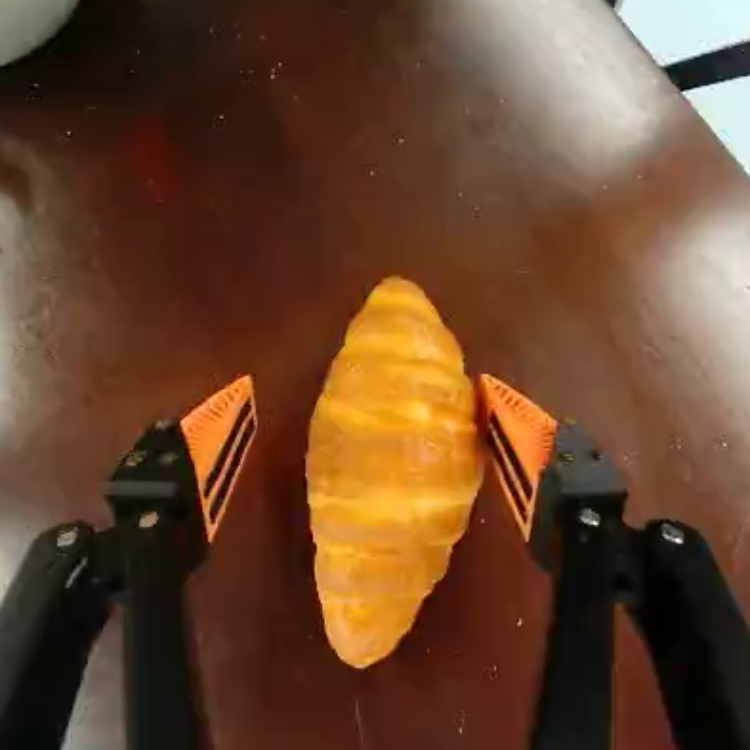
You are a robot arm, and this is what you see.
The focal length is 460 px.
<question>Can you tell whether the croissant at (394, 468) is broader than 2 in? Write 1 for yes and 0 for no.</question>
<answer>1</answer>
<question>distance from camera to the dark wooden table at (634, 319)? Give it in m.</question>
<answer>0.202 m or so.</answer>
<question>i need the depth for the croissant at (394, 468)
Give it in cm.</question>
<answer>The depth is 15.6 cm.</answer>
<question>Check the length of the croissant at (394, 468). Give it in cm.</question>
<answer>close to 13.9 cm</answer>
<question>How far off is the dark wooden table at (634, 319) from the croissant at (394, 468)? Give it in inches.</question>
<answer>approx 5.1 in</answer>
